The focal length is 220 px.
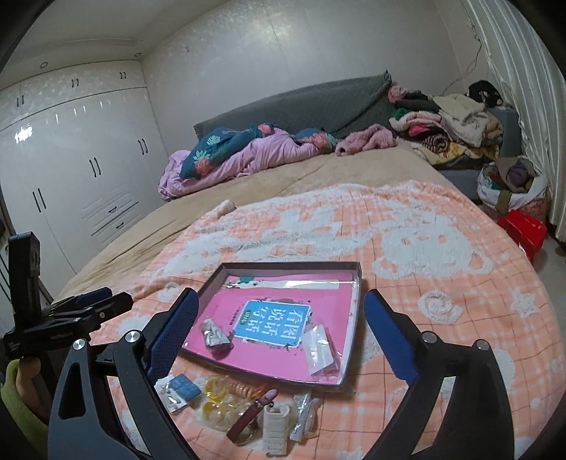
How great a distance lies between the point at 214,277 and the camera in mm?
460

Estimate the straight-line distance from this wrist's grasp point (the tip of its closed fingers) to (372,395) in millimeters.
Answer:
205

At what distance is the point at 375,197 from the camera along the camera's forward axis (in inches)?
26.37

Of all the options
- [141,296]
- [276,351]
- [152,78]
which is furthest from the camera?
[152,78]

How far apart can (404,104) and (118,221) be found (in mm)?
3062

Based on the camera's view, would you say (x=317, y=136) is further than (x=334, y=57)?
No

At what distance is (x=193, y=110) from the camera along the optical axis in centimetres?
227.0

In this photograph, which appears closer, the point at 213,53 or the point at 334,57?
the point at 334,57

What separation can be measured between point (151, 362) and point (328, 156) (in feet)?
5.011

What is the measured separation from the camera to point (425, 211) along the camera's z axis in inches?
19.71

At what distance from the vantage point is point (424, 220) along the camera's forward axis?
18.52 inches

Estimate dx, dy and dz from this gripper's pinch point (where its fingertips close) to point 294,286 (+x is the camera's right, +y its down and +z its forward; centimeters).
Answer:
(2.4, 6.7, 28.2)

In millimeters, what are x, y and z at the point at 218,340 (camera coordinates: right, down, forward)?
(-100, 171, 303)

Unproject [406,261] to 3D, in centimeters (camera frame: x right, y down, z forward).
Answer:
(24.9, 5.7, 37.6)

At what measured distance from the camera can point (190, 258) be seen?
0.636 metres

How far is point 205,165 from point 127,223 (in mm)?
1418

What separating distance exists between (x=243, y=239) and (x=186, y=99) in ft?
8.417

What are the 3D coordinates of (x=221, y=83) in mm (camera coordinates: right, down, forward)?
(-693, -1728, 2021)

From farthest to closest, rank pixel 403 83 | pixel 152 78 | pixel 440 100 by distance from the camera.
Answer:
pixel 152 78 → pixel 403 83 → pixel 440 100

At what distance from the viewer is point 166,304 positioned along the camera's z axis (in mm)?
464

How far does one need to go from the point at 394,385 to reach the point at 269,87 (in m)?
2.473

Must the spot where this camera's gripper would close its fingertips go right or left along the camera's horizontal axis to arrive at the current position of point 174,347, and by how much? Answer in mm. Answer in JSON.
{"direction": "left", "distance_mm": 49}

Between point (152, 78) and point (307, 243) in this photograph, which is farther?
point (152, 78)

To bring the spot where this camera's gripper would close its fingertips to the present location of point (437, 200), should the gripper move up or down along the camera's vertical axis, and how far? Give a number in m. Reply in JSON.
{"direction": "up", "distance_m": 0.134}

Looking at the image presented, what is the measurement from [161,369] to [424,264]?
43.1cm

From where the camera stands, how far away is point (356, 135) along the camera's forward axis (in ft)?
4.521

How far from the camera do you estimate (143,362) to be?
2.32 inches
